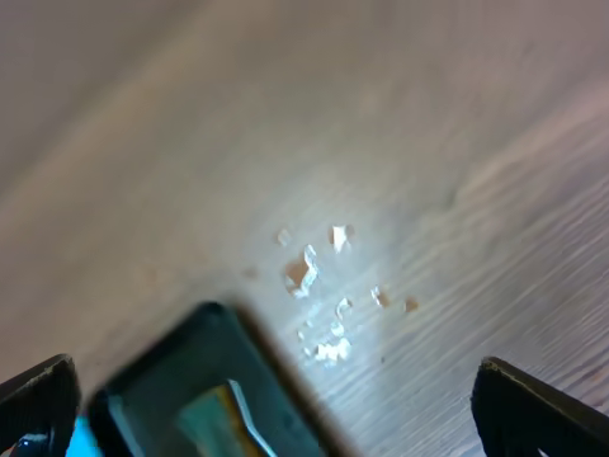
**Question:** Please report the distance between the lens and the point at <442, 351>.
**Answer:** 37.1 centimeters

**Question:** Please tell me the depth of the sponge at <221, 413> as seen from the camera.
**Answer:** 40.2 centimeters

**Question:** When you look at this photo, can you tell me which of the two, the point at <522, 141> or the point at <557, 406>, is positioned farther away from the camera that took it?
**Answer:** the point at <522, 141>

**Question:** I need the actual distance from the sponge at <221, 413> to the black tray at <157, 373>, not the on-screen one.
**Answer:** 8.1 centimeters

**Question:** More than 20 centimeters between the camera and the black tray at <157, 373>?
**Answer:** yes

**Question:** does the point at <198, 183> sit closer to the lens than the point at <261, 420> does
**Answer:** no

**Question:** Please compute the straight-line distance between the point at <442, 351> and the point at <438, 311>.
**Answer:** 3.4 centimeters

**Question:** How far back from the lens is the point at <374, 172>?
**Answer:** 41.9 centimeters

